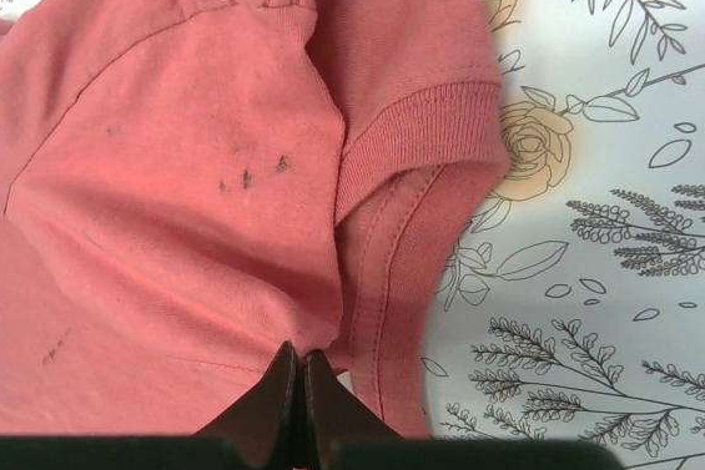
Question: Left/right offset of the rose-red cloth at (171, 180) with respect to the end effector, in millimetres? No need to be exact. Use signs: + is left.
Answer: 54

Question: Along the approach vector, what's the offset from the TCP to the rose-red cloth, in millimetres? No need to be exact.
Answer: 82

